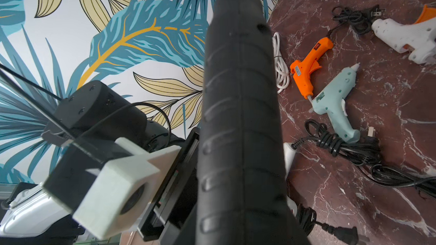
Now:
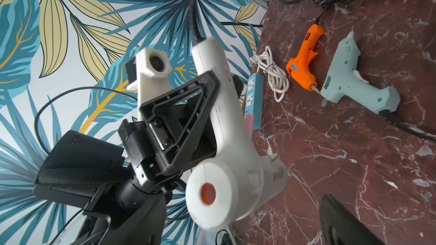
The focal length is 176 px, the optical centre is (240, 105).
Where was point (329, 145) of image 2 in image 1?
[308, 148]
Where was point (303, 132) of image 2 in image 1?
[291, 130]
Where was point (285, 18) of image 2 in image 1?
[300, 8]
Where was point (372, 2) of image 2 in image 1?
[380, 41]
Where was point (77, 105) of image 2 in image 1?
[78, 52]
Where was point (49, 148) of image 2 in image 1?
[52, 91]
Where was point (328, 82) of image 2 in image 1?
[321, 97]
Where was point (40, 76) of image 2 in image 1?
[36, 16]
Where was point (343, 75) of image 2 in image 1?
[333, 99]
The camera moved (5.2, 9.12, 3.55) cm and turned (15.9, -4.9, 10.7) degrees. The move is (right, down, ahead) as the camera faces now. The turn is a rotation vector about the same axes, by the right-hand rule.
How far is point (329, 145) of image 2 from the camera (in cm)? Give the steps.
In image 1: (308, 148)
Lens distortion: small
With the camera's turn undone = (308, 148) rotated by (-15.9, 4.9, -10.7) degrees = (347, 190)
Parallax in y = 190 - 145 = 45 px
Pixels from centre = 190 - 105 = 85 px
Depth = (focal length · move down - pixels from centre · move ahead) / parallax = (176 · 9.12 - 85 · 3.55) / 45 = (1605.12 - 301.75) / 45 = 1303.37 / 45 = 29.0 cm
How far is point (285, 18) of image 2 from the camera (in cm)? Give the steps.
In image 1: (300, 8)
Lens distortion: small, but non-square pixels can throw off triangulation
Depth by eye ≈ 52.1 cm
